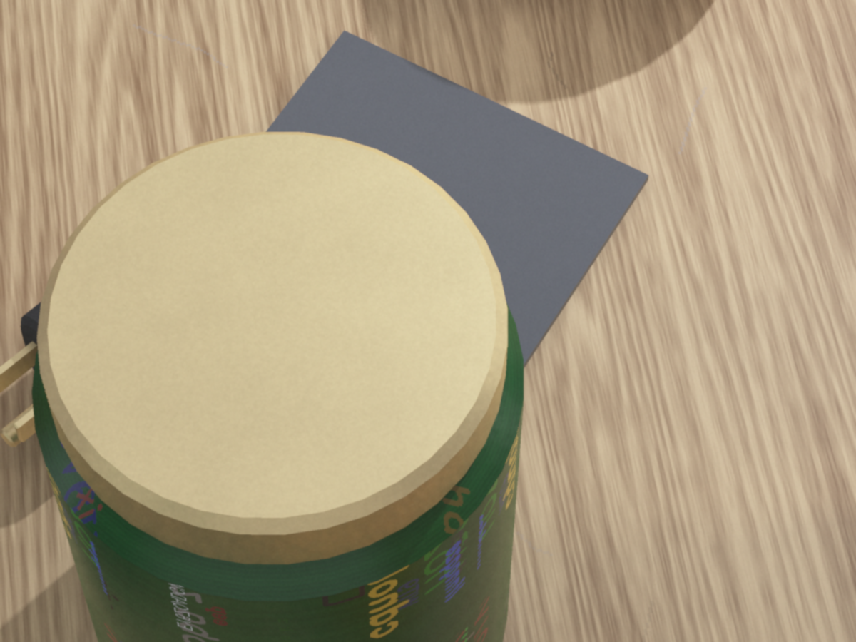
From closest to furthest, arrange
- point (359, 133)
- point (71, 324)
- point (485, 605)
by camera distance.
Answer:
point (71, 324)
point (485, 605)
point (359, 133)

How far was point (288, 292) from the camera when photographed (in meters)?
0.393

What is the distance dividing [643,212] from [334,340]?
0.174 meters

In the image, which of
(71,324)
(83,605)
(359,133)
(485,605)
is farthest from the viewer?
(359,133)

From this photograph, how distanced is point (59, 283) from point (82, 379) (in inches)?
0.76

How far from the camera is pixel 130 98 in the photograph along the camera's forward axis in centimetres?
56.4

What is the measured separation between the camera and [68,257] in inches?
15.62

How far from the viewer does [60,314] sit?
391mm

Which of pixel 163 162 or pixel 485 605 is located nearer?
pixel 163 162

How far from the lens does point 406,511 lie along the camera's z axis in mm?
381

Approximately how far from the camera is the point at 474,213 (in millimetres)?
544

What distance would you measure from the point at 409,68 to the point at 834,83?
0.103 m

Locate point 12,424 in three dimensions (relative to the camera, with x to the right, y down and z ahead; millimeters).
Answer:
(-90, 22, 504)

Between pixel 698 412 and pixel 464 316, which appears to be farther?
pixel 698 412

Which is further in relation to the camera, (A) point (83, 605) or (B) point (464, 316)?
(A) point (83, 605)

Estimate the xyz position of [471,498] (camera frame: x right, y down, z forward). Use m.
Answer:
(0.007, 0.030, 0.394)

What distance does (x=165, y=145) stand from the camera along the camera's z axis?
1.826 feet

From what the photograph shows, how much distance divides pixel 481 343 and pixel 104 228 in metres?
0.068

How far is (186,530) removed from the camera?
37.6cm

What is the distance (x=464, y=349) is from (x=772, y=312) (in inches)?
6.39

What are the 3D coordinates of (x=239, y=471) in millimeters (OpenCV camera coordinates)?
(-30, 24, 376)

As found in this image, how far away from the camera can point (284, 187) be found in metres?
0.404

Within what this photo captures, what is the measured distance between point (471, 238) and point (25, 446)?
0.156 meters
